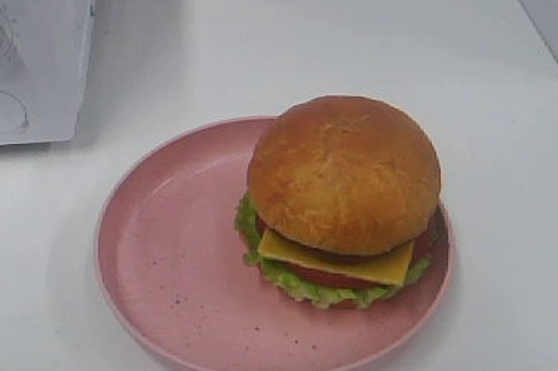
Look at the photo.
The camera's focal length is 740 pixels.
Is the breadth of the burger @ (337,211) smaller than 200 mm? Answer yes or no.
yes
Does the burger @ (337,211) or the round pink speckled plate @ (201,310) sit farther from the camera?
the round pink speckled plate
